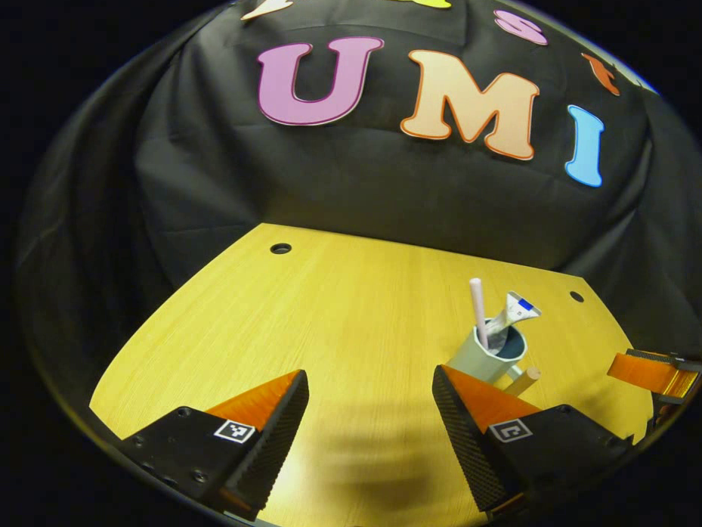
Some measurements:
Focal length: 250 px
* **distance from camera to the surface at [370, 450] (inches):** 7.8
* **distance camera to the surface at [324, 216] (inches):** 25.3
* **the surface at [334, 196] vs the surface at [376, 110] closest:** surface at [376, 110]
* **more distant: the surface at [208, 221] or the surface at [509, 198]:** surface at [208, 221]
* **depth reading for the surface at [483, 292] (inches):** 18.5
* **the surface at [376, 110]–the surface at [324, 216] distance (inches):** 13.4
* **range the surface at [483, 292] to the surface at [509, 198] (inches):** 11.5
